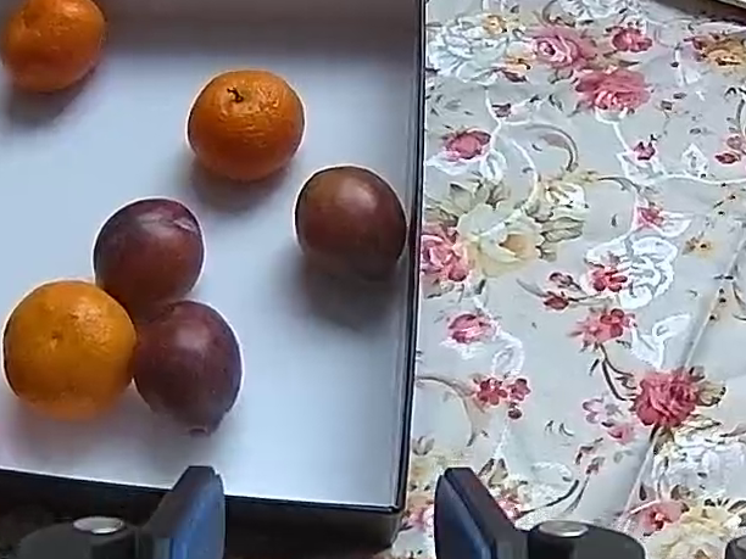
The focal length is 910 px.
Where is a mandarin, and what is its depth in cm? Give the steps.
Location: (248, 117)
Opposite edges: (187, 126), (304, 126)
Size in pixels = 304 - 187 = 117 px
Physical size ≈ 4.0 cm
Depth = focal length · physical size / size in pixels = 910 · 4.0 / 117 = 31.1 cm
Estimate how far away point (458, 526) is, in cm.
11.0
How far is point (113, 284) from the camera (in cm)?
28.0
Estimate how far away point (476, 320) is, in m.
0.29
